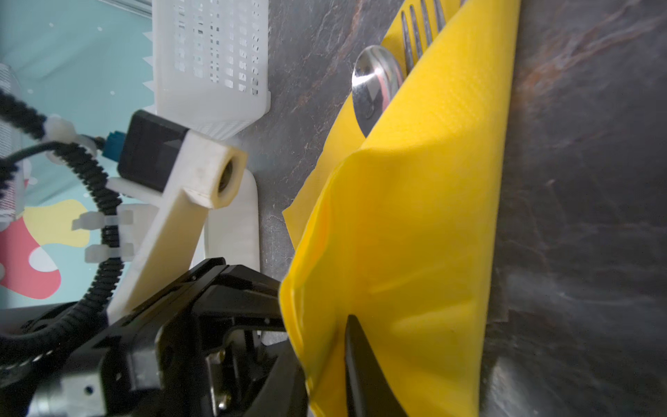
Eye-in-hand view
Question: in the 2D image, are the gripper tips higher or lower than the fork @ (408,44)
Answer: lower

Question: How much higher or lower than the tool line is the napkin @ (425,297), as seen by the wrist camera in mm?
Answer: up 12 millimetres

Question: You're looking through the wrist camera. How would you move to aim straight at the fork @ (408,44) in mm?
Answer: right 42 millimetres, up 100 millimetres

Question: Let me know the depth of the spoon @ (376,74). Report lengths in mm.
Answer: roughly 115 millimetres

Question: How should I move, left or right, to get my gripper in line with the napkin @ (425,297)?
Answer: right

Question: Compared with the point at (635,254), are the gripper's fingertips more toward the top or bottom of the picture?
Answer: bottom

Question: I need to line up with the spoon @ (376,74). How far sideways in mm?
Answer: right 26 millimetres

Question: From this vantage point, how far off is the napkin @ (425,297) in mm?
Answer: roughly 94 millimetres

